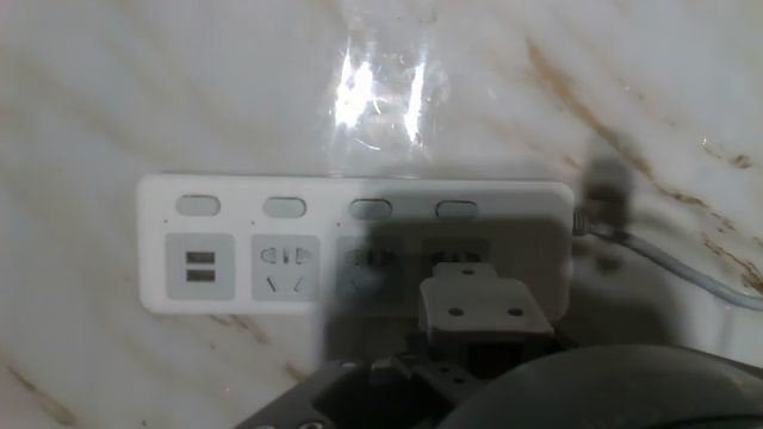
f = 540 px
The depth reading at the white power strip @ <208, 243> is 265 millimeters.
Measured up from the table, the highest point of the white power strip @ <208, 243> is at 33 millimeters.
